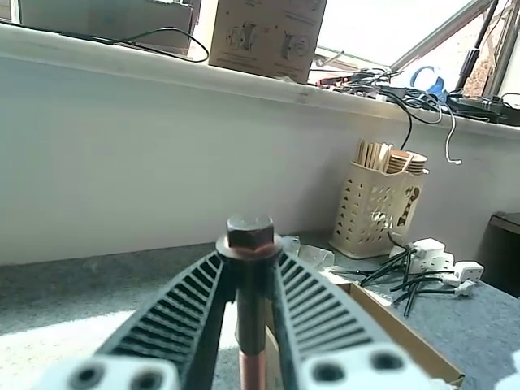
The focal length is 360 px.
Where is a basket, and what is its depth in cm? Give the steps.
Location: (378, 202)
Edge pixels: (366, 258), (386, 173)
Size in the image = sqrt((386 - 366)^2 + (258 - 173)^2) = 87 px
Physical size ≈ 15.4 cm
Distance = focal length * physical size / size in the image = 360 * 15.4 / 87 = 63.7 cm
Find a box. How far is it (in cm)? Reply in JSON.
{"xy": [262, 36], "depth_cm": 54.1}
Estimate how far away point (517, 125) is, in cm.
95.5
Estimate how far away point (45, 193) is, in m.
0.44
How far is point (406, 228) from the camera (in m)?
0.68
